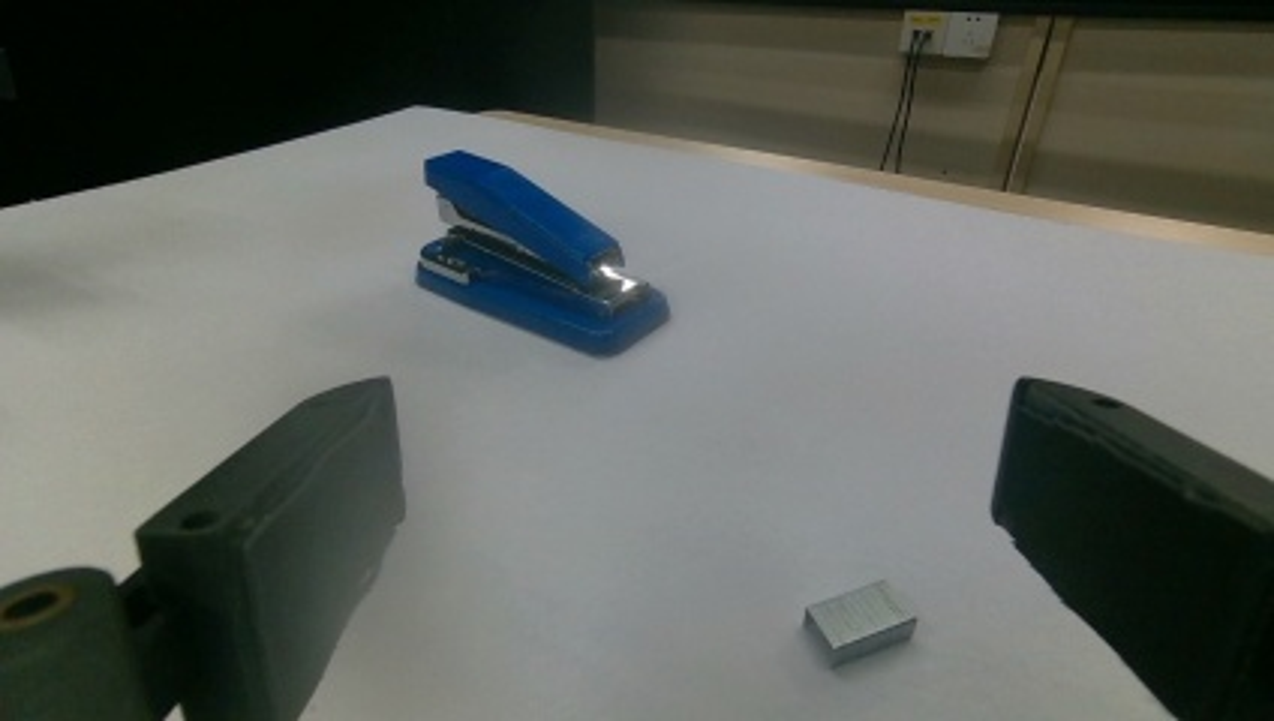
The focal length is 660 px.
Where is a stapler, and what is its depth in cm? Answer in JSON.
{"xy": [524, 262], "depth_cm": 29.9}
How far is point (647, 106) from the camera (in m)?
1.69
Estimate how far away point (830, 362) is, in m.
0.26
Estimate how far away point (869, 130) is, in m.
1.44
